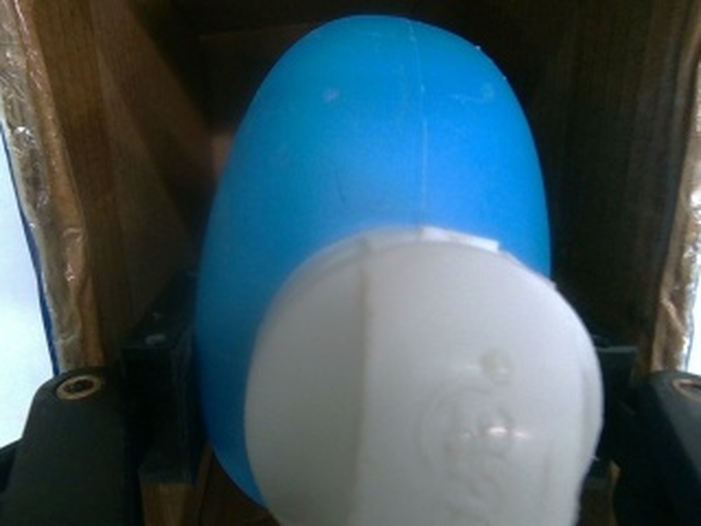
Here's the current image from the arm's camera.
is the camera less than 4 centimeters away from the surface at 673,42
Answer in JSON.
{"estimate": false}
